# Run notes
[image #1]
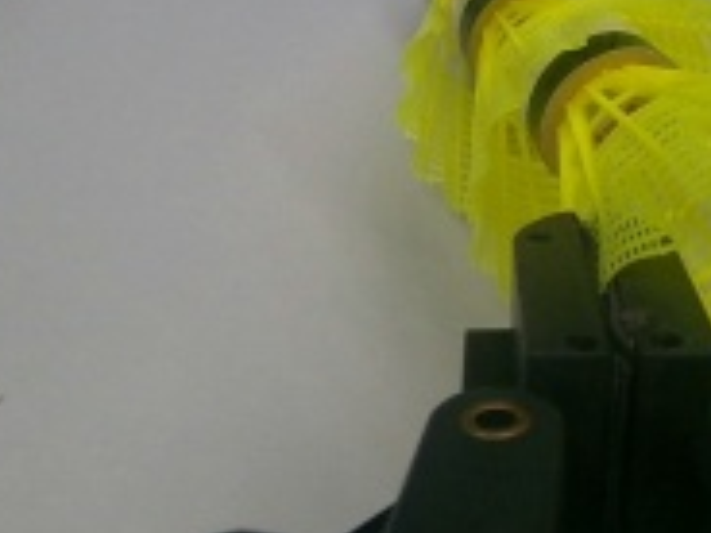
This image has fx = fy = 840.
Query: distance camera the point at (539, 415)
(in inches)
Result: It's roughly 2.8in from the lens.
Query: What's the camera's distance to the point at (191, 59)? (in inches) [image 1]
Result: The camera is 8.5in from the point at (191, 59).
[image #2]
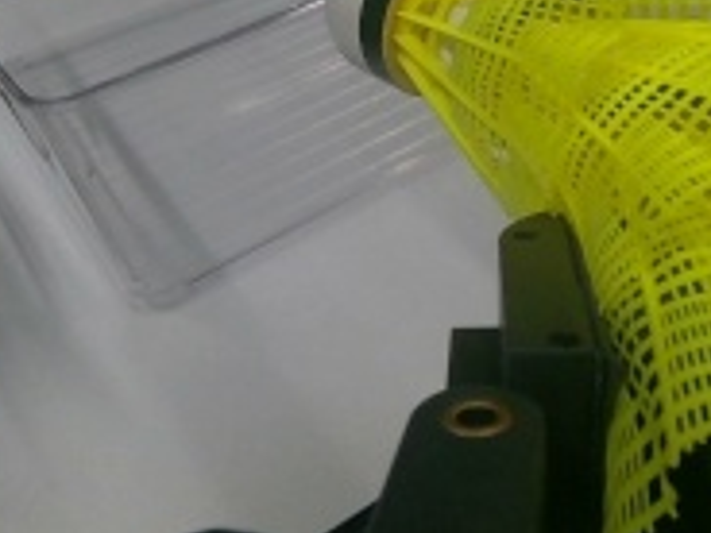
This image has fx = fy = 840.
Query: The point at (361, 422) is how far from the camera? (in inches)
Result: It's 9.0in away.
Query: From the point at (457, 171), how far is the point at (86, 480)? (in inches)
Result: Roughly 5.7in.
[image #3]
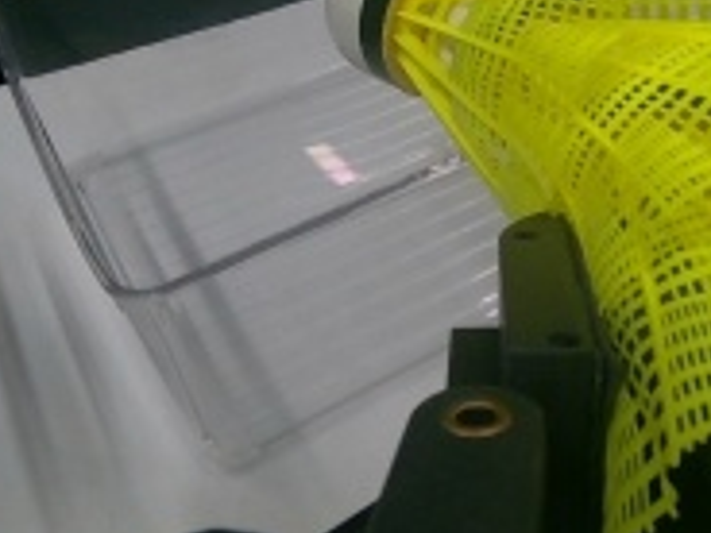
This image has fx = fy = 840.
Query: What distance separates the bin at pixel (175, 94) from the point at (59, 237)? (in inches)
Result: Close to 3.2in.
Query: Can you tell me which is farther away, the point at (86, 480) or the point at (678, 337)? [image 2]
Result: The point at (86, 480) sits farther back.
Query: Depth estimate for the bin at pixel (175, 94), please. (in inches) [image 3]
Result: Maybe 14.3in.
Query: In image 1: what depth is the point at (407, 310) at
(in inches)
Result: It's about 6.6in away.
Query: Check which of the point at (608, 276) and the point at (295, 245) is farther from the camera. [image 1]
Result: It's the point at (295, 245).
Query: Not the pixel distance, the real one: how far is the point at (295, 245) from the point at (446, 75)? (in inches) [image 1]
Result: About 1.9in.
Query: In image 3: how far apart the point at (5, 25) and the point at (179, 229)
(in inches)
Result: Straight line: 3.3in.
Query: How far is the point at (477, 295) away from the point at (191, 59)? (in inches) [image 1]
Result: Straight line: 3.9in.
